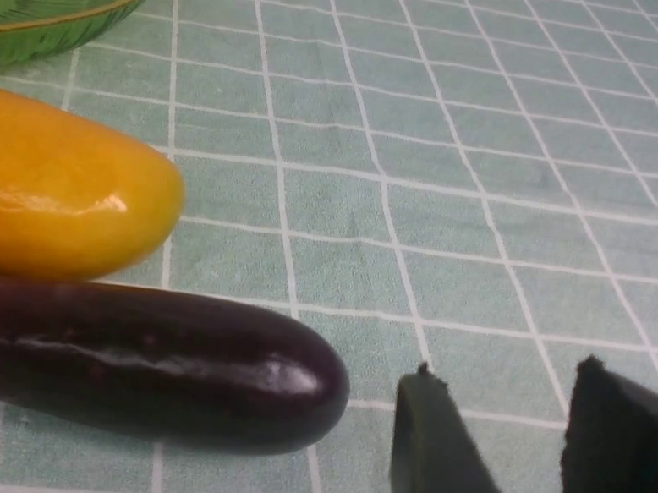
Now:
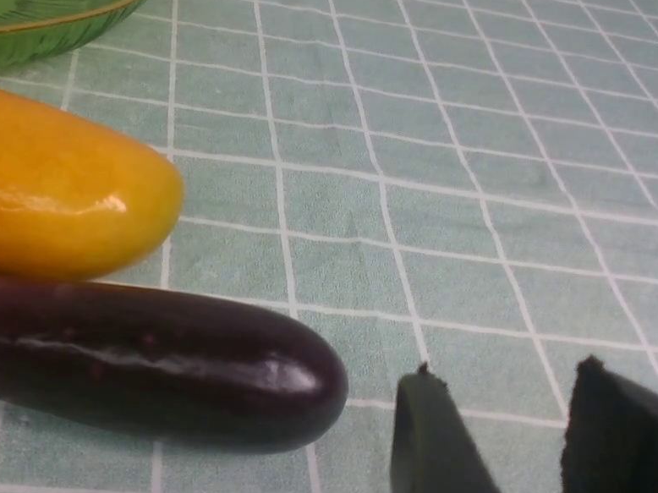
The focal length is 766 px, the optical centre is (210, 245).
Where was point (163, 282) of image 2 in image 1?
[164, 282]
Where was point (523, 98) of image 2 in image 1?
[525, 97]
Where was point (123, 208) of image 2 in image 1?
[123, 208]
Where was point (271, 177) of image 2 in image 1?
[273, 176]
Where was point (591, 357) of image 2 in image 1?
[591, 357]
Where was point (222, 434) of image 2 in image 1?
[222, 435]
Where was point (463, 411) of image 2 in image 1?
[464, 412]
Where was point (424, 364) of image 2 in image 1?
[424, 364]
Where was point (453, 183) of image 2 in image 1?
[455, 183]
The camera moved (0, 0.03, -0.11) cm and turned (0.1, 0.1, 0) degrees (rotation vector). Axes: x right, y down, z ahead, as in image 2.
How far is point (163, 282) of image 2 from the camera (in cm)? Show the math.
In image 1: (164, 282)
Lens distortion: small
With the camera's turn undone = (164, 282) rotated by (-0.1, -0.1, 0) degrees = (163, 283)
Disparity in y = 283 − 282 = 1 px, too small to triangulate
Estimated depth ≈ 27.6 cm
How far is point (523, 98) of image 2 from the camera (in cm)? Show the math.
In image 1: (525, 97)
Lens distortion: small
With the camera's turn undone = (525, 97) rotated by (-0.1, -0.1, 0) degrees = (523, 98)
Disparity in x = 523 − 523 = 0 px, too small to triangulate
Estimated depth ≈ 41.8 cm
